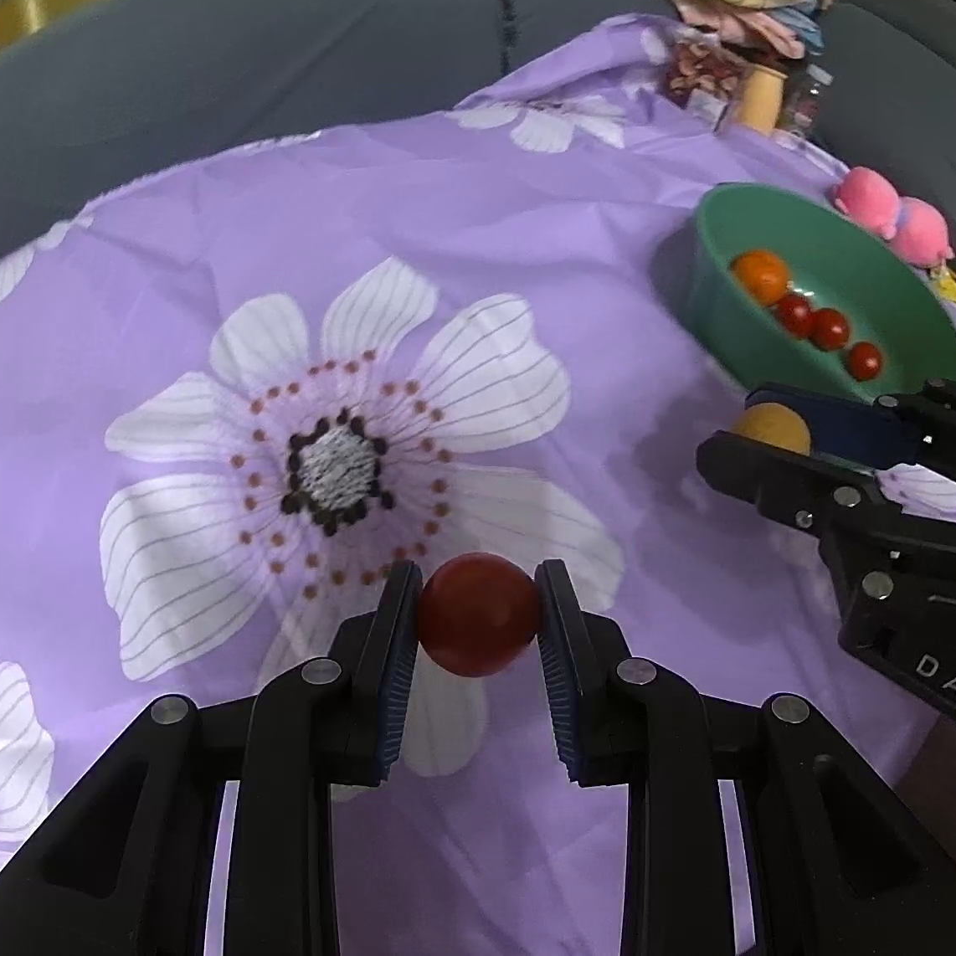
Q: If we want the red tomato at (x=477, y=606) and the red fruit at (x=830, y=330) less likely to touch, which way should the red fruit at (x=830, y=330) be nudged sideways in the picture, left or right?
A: right
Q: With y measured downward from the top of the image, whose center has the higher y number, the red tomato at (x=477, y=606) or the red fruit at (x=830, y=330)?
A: the red tomato
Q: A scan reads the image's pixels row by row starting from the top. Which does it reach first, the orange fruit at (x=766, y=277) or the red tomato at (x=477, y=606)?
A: the orange fruit
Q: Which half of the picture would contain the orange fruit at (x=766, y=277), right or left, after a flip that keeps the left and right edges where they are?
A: right
